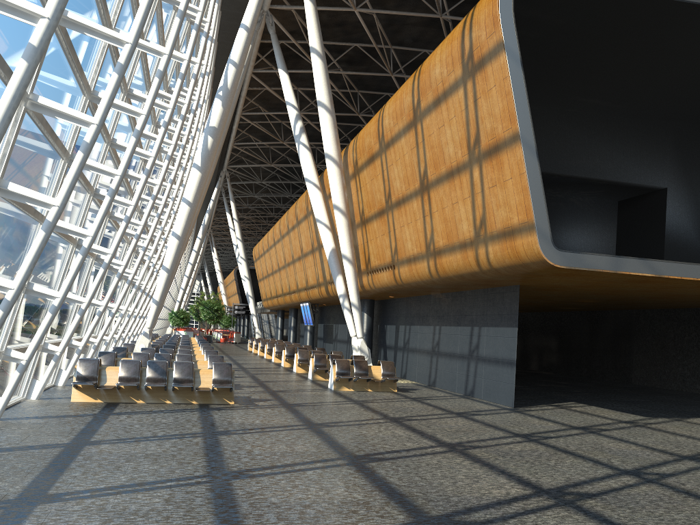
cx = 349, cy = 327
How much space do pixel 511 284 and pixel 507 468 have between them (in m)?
7.59

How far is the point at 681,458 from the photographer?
9.29 m

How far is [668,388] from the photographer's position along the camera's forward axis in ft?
77.8

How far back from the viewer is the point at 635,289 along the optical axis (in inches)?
569

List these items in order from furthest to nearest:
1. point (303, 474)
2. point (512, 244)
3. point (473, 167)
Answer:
1. point (473, 167)
2. point (512, 244)
3. point (303, 474)

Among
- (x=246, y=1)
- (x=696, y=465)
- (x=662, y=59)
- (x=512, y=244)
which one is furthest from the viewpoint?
(x=246, y=1)

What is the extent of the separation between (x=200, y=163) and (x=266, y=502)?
15.4m

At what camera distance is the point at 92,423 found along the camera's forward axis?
9811 millimetres

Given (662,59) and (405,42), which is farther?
(405,42)

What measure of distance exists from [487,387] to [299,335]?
28.2 m

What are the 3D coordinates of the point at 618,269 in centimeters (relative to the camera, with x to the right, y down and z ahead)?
(502, -109, 1128)

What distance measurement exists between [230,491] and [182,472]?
1.00 m

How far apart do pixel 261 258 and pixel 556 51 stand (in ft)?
109

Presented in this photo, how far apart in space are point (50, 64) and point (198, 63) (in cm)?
838

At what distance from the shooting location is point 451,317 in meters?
18.5

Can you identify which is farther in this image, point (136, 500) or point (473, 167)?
point (473, 167)

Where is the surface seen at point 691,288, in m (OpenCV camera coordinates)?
(7.62, -0.89, 13.46)

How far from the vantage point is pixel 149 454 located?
7.73 m

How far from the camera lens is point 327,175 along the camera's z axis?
76.6 feet

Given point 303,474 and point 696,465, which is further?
point 696,465

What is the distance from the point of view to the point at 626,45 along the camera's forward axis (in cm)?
1344

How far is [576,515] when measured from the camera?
5974mm

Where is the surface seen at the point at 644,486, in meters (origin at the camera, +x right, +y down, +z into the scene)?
(3.59, 1.93, 7.34)
